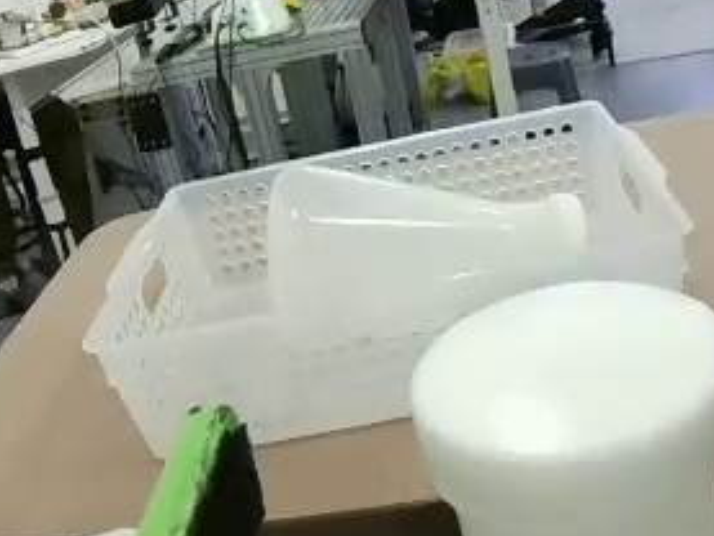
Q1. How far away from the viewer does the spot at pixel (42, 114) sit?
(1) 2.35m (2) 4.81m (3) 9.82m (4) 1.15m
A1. 1

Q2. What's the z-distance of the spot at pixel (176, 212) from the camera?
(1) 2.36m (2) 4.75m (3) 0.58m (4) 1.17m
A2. 3

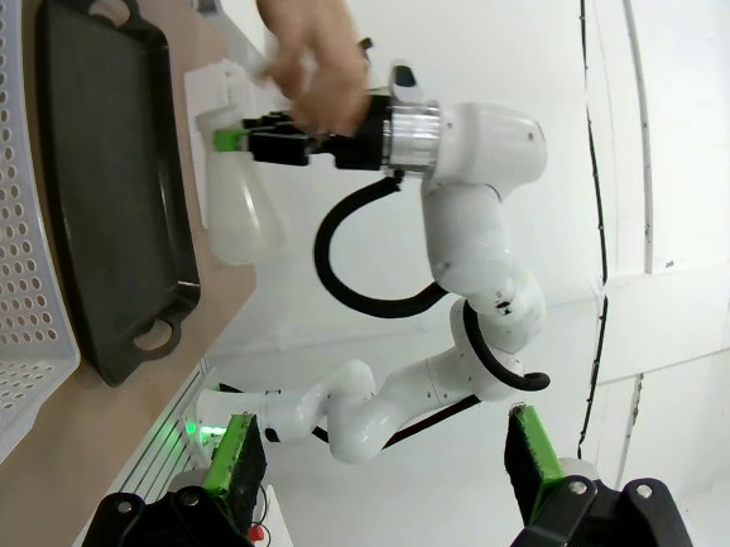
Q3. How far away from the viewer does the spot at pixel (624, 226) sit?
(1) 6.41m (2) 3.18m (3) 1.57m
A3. 3

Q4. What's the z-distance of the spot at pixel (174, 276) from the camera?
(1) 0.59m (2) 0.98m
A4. 1

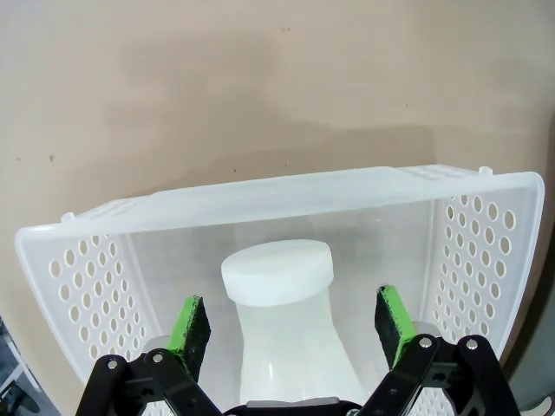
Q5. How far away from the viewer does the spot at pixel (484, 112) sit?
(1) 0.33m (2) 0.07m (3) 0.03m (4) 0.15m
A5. 4

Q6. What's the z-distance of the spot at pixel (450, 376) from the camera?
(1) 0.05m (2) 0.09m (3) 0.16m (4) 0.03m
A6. 2

